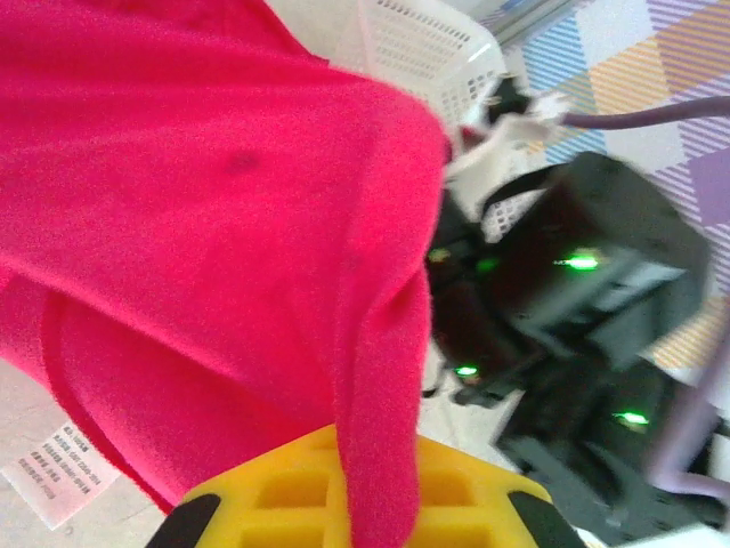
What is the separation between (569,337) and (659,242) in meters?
0.05

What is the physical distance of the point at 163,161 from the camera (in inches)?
9.24

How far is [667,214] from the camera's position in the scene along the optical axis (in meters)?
0.17

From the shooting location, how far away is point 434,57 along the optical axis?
0.60 m

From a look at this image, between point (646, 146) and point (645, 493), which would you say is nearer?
point (645, 493)

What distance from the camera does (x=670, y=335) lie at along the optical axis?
0.16 metres

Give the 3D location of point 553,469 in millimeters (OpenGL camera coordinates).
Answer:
(84, -84, -191)

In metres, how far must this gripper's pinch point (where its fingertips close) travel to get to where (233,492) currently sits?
0.04

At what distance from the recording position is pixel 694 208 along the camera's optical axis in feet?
1.85

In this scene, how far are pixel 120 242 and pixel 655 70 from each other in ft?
2.23

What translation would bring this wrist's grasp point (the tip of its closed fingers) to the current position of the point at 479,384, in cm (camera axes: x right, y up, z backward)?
(5.6, -1.6, -11.8)

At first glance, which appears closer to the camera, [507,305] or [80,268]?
[507,305]

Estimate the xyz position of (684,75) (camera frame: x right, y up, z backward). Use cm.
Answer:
(41.5, 25.4, -56.3)

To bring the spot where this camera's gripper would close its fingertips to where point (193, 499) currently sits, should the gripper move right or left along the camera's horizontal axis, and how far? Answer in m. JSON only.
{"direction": "left", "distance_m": 0.024}

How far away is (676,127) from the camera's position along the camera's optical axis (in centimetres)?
57.3

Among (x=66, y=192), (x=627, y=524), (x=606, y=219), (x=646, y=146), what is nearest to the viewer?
(x=606, y=219)

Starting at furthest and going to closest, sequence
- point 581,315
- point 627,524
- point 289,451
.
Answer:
point 627,524, point 581,315, point 289,451

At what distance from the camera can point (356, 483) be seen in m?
0.07

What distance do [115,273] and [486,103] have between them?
0.683ft

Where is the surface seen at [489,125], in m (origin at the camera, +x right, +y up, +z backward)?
(0.071, 0.081, -0.242)

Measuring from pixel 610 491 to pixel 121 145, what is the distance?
0.934 feet

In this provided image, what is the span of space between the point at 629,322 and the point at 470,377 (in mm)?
73

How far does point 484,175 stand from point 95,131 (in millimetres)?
212

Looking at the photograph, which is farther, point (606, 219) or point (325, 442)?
point (606, 219)

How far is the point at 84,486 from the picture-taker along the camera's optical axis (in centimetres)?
31.0

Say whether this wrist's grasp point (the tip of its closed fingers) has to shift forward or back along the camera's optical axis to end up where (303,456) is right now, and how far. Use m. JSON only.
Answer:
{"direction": "back", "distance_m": 0.019}

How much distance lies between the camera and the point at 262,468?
70mm
